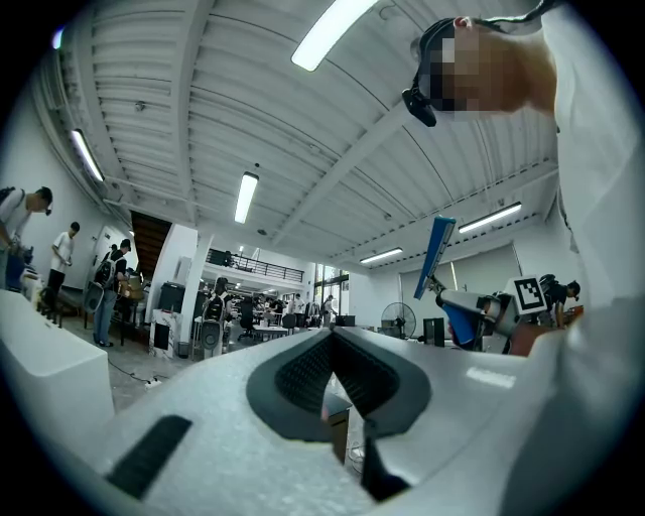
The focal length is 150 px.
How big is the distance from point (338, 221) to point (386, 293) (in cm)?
327.3

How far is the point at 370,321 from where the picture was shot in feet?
16.21

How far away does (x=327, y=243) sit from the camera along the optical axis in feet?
12.72

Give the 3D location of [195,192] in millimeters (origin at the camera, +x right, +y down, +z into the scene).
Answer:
(-2404, -1194, 2196)

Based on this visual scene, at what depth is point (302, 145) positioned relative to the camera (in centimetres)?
150.3

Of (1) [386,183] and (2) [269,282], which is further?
(2) [269,282]

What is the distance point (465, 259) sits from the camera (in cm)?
327.6

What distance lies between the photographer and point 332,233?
337.8 cm

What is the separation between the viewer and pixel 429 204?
2.17m

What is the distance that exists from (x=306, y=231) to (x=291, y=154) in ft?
6.13

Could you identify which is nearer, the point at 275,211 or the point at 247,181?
the point at 247,181

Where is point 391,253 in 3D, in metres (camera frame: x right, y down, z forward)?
(1.539, -0.083, 3.318)

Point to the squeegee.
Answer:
(438, 253)

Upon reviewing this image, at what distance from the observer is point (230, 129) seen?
4.105 feet

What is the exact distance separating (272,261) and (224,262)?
241.6 centimetres

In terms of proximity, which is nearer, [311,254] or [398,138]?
[398,138]

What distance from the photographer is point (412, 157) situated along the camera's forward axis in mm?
1480

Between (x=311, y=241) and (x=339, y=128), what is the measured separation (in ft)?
8.97
